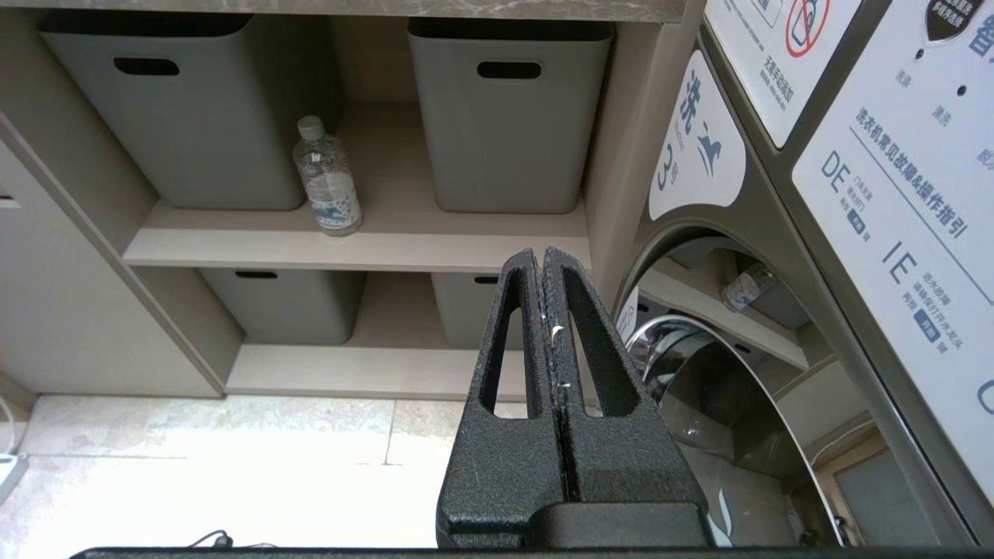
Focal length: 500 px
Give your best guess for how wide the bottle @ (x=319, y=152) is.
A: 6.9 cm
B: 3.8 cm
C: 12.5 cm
A: 6.9 cm
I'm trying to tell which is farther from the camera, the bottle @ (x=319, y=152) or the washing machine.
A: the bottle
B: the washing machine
A: the bottle
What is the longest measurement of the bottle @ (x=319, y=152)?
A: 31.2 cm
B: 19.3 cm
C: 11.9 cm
B: 19.3 cm
